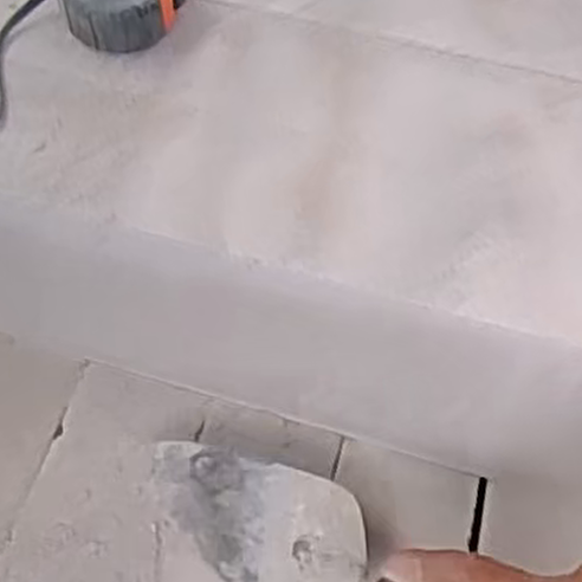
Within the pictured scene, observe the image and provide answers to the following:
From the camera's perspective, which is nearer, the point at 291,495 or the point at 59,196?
the point at 59,196

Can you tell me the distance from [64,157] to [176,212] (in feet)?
0.265

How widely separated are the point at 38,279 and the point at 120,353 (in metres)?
0.093

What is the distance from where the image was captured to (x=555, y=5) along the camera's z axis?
0.646 m

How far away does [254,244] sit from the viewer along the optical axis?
1.738 ft

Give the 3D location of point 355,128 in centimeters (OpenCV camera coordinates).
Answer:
(4.1, -10.4, 58.8)

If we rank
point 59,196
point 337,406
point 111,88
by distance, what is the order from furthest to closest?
1. point 337,406
2. point 111,88
3. point 59,196

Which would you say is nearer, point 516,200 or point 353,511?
point 516,200

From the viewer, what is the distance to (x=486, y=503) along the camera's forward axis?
0.686m

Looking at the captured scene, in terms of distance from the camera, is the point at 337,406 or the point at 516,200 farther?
the point at 337,406

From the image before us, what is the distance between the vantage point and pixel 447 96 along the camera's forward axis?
608 millimetres

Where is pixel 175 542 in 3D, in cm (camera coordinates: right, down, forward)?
(-7.8, 16.8, 64.2)

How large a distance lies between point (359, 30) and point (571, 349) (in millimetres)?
263

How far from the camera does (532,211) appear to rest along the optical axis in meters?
0.562

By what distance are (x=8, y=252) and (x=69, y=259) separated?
48 mm

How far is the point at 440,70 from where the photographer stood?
0.618 metres

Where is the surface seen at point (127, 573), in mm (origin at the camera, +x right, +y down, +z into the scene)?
(-109, 186, 631)

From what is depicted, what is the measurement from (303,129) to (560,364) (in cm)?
20.8

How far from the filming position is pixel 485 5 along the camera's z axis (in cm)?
64.9

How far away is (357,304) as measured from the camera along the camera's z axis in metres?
0.534

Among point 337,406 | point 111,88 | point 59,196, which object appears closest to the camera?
point 59,196

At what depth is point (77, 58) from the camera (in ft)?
1.971

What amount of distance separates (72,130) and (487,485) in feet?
1.244
